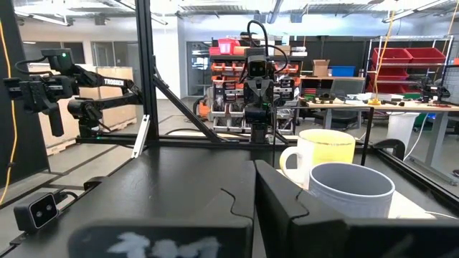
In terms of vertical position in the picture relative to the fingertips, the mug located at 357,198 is further down.
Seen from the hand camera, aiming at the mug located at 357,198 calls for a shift down.
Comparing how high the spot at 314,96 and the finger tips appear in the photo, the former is higher.
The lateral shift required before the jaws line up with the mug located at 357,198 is 113 mm to the right.
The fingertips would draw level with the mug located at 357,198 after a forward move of 91 mm.
